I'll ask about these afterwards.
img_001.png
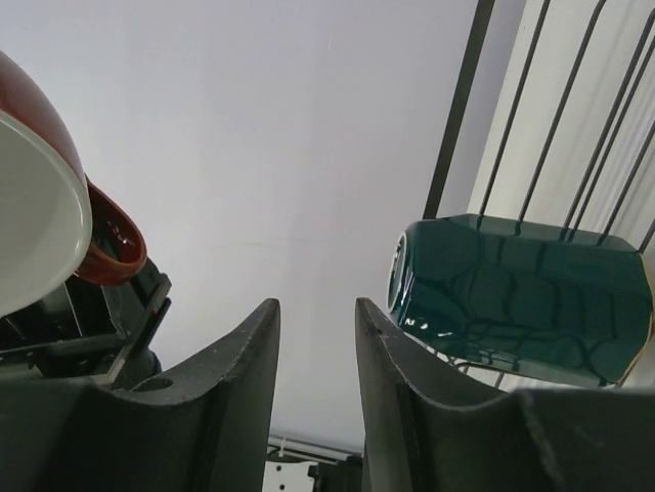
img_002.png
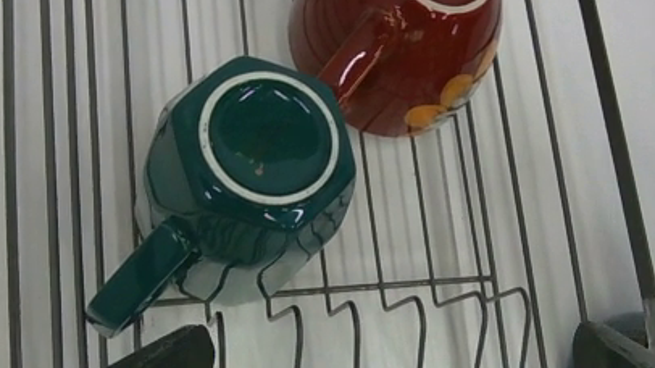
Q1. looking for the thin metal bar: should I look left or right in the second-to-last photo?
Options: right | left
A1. right

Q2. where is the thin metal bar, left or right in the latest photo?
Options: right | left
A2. left

